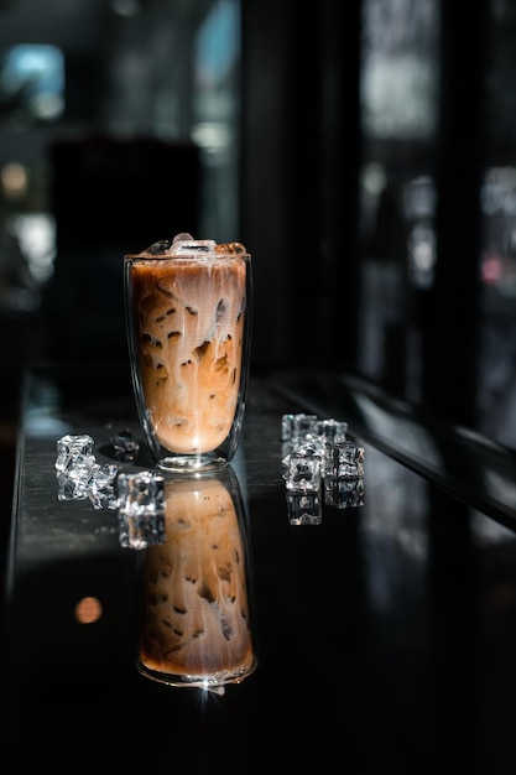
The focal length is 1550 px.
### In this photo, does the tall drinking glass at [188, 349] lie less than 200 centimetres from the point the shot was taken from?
yes

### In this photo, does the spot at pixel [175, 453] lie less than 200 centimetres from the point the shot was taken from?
yes

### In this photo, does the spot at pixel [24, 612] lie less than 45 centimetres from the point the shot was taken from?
no

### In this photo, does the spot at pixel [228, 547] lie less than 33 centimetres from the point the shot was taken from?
no

